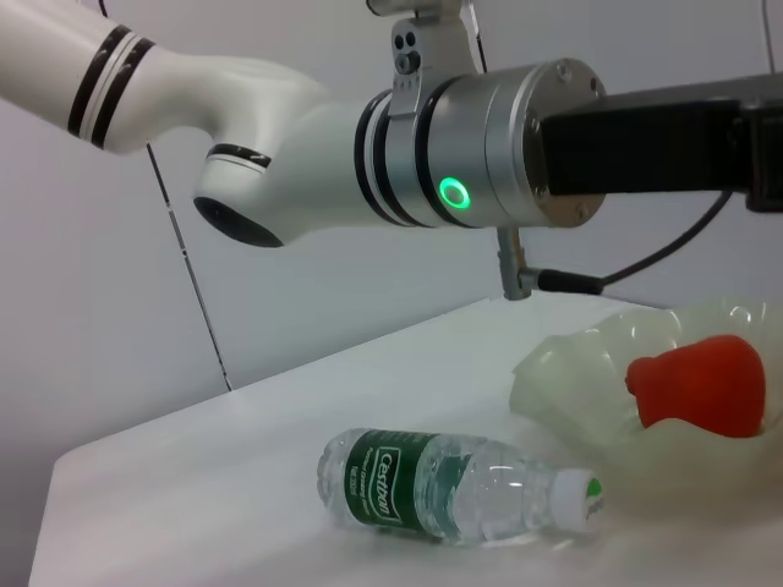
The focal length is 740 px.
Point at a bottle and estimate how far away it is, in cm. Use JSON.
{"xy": [460, 489], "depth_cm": 42.0}
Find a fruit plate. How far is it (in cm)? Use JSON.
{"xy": [569, 384], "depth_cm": 55.1}
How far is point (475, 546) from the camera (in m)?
0.439
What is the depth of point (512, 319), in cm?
85.0
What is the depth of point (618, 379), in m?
0.559
